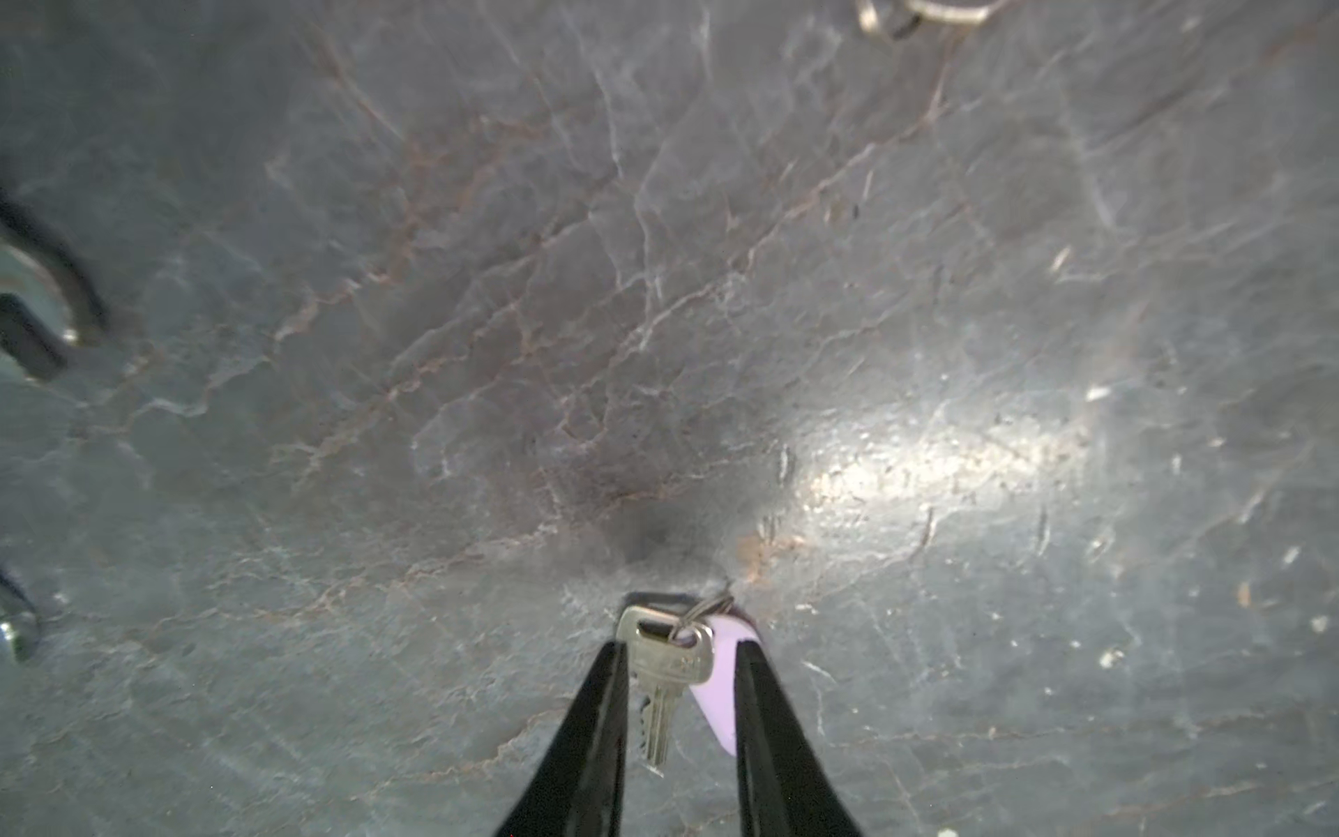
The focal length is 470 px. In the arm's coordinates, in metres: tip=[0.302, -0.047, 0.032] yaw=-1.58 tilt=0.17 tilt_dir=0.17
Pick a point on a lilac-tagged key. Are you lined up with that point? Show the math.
Lilac-tagged key: at (663, 667)
Spot straight below the gripper: (676, 599)
Offset right in the image ≈ -0.004 m
Offset up in the image ≈ -0.019 m
Image right, in the arm's axes = (cos(yaw), sin(yaw)) = (cos(-1.58), sin(-1.58)) = (-0.009, -1.000)
Image up, in the arm's axes = (-sin(yaw), cos(yaw)) = (1.000, -0.009)
Move = offset right * image right + offset up * image up = -0.004 * (-0.009, -1.000) + (-0.019) * (1.000, -0.009) = (-0.019, 0.004) m
Target = tip + move = (0.302, -0.047) + (-0.019, 0.004) = (0.283, -0.043) m
Length of the move = sqrt((-0.019)^2 + 0.004^2) = 0.019 m
Lined up (within 0.02 m)? 0.019 < 0.02, so yes
